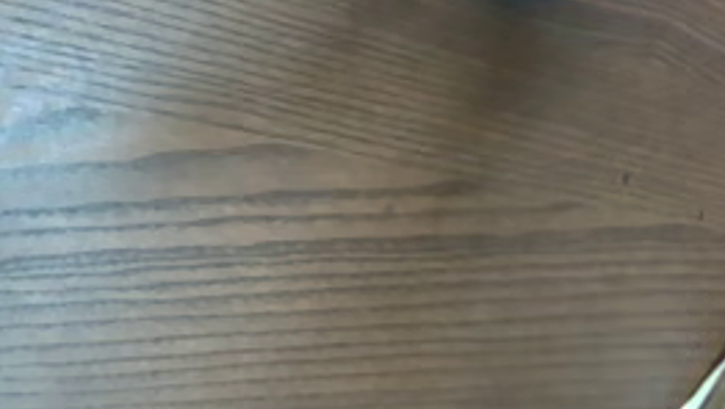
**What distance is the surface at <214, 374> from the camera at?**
about 35.7 centimeters

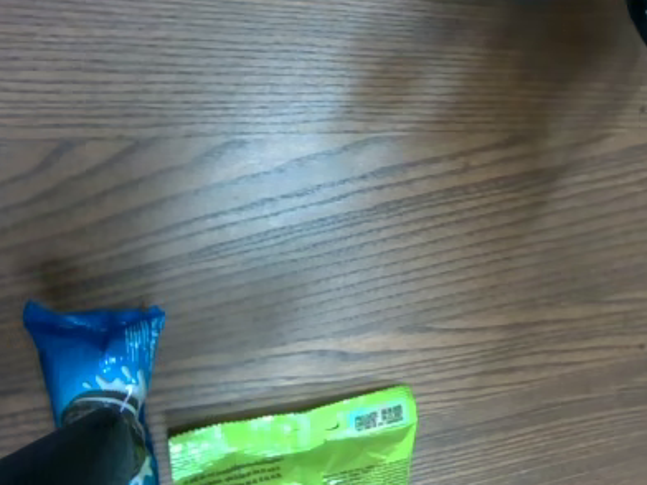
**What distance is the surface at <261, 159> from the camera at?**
about 31.2 centimeters

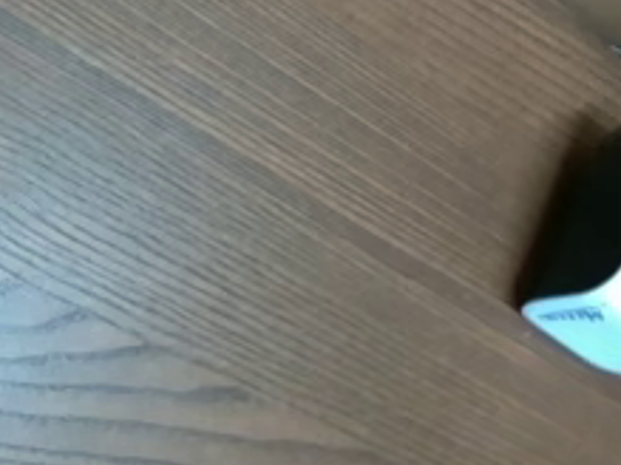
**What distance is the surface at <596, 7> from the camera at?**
about 52.2 centimeters

